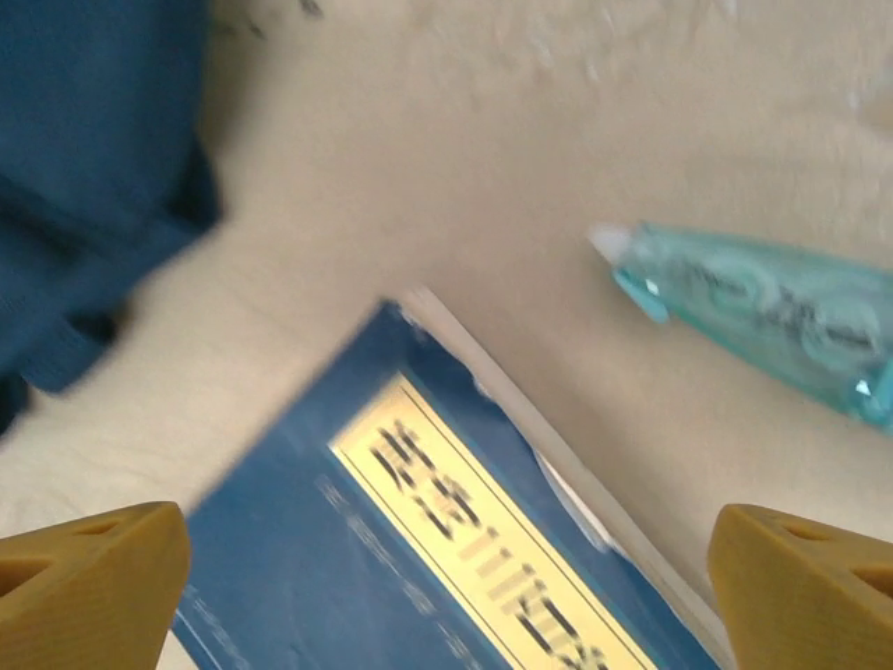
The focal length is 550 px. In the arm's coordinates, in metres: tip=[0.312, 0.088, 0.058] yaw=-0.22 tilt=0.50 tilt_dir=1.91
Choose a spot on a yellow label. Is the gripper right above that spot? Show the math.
Yellow label: pixel (489, 545)
Going straight down, the gripper lands at: (489, 471)
Gap right in the image ≈ -0.001 m
Gap up in the image ≈ -0.019 m
Image right, in the arm's axes = (cos(yaw), sin(yaw)) = (cos(-0.22), sin(-0.22)) = (0.976, -0.218)
Image up, in the arm's axes = (-sin(yaw), cos(yaw)) = (0.218, 0.976)
Move = gap right × image right + gap up × image up = -0.001 × (0.976, -0.218) + (-0.019) × (0.218, 0.976) = (-0.005, -0.018) m
Goal = tip + move = (0.312, 0.088) + (-0.005, -0.018) = (0.307, 0.070) m
Length of the move = √((-0.005)² + (-0.018)²) = 0.019 m
Lined up (within 0.02 m)? 0.019 < 0.02, so yes
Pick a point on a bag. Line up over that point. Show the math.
Bag: pixel (84, 155)
Going straight down, the gripper lands at: (489, 471)
Gap right in the image ≈ -0.098 m
Gap up in the image ≈ 0.075 m
Image right, in the arm's axes = (cos(yaw), sin(yaw)) = (cos(-0.22), sin(-0.22)) = (0.976, -0.218)
Image up, in the arm's axes = (-sin(yaw), cos(yaw)) = (0.218, 0.976)
Move = gap right × image right + gap up × image up = -0.098 × (0.976, -0.218) + 0.075 × (0.218, 0.976) = (-0.079, 0.095) m
Goal = tip + move = (0.312, 0.088) + (-0.079, 0.095) = (0.233, 0.183) m
Length of the move = √((-0.079)² + 0.095²) = 0.124 m
Already lined up (within 0.02 m)? 0.124 ≥ 0.02, so no
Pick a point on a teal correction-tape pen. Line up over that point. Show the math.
Teal correction-tape pen: pixel (761, 313)
Going straight down, the gripper lands at: (489, 471)
Gap right in the image ≈ 0.055 m
Gap up in the image ≈ 0.036 m
Image right, in the arm's axes = (cos(yaw), sin(yaw)) = (cos(-0.22), sin(-0.22)) = (0.976, -0.218)
Image up, in the arm's axes = (-sin(yaw), cos(yaw)) = (0.218, 0.976)
Move = gap right × image right + gap up × image up = 0.055 × (0.976, -0.218) + 0.036 × (0.218, 0.976) = (0.062, 0.023) m
Goal = tip + move = (0.312, 0.088) + (0.062, 0.023) = (0.374, 0.111) m
Length of the move = √(0.062² + 0.023²) = 0.066 m
Already lined up (within 0.02 m)? 0.066 ≥ 0.02, so no
